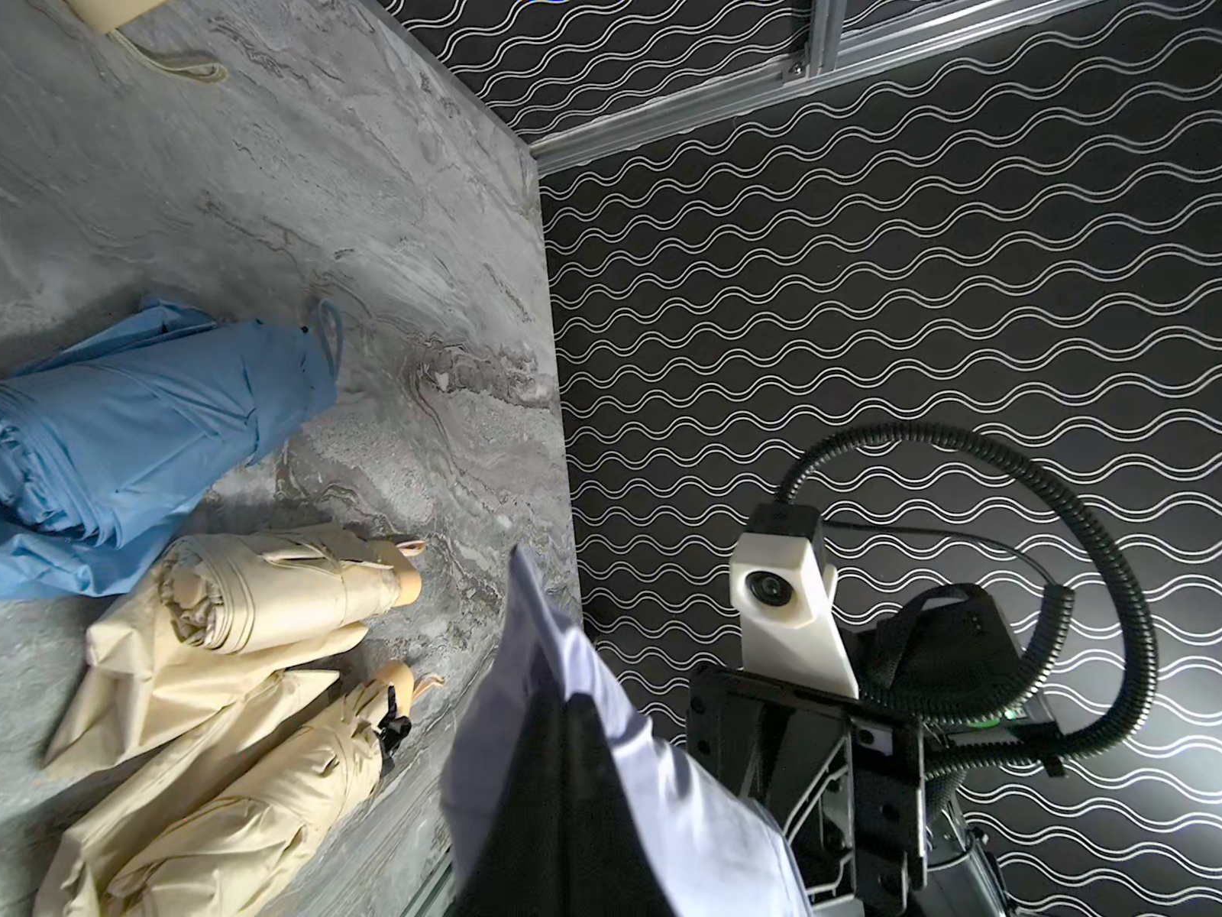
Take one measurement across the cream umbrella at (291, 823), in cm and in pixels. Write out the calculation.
Actual size ≈ 5.8 cm
Edge pixels: (250, 769), (314, 853)
Size in the image = √((314 − 250)² + (853 − 769)²) = 106 px
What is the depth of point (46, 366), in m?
0.22
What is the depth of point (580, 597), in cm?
84.7
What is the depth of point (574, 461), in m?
0.84
